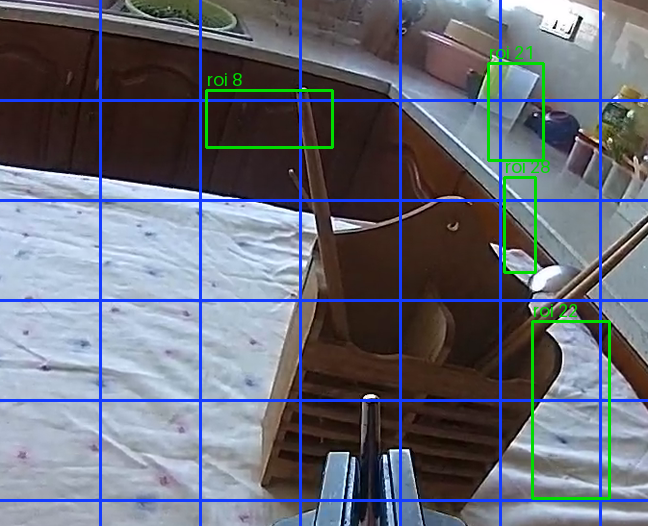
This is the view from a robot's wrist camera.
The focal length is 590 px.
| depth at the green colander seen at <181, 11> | 1424 mm |
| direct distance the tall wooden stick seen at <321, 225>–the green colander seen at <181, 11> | 1366 mm |
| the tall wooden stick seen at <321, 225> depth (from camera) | 277 mm |
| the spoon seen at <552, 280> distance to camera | 361 mm |
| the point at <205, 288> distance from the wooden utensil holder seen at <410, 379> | 252 mm |
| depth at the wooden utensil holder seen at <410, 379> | 309 mm |
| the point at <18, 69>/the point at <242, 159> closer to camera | the point at <18, 69> |
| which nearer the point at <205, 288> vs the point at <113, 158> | the point at <205, 288> |
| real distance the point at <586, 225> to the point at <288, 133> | 788 mm |
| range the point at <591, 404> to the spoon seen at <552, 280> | 246 mm |
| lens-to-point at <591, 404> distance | 534 mm |
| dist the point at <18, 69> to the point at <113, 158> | 325 mm |
